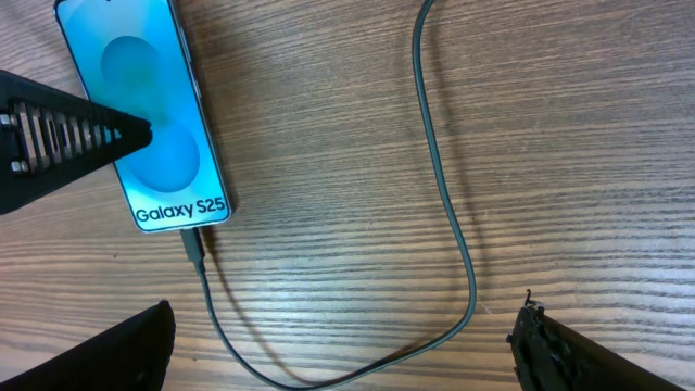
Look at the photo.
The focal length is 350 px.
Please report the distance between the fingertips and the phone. about 20.9 cm
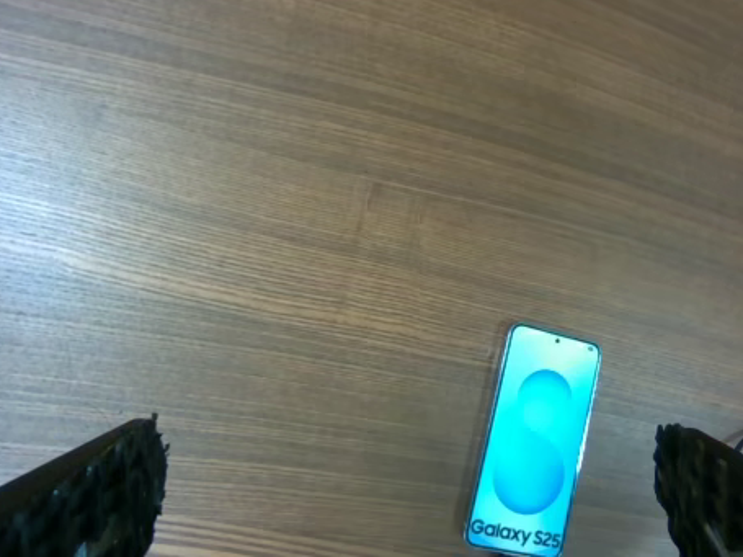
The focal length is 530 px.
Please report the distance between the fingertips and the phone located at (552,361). about 28.2 cm
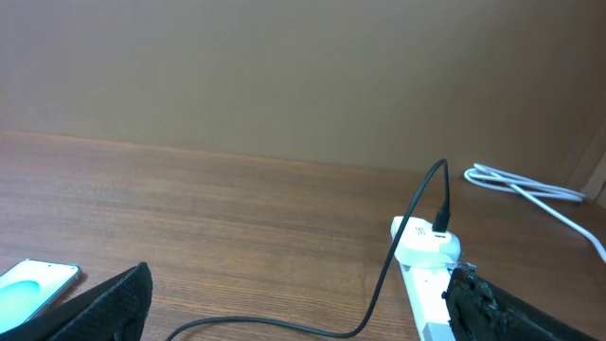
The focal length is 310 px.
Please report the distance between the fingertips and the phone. about 33.9 cm
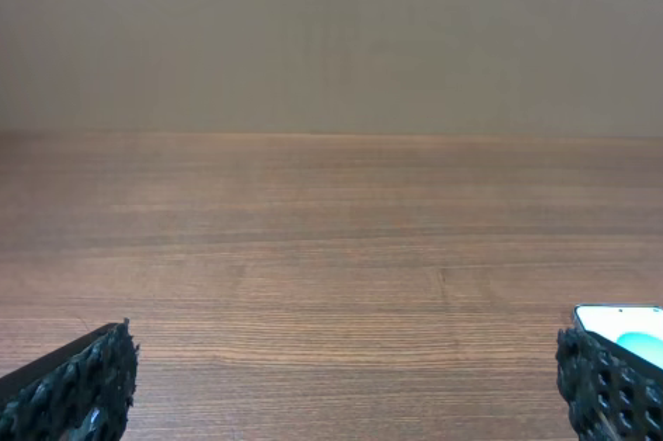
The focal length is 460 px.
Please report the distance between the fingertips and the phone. about 31.1 cm
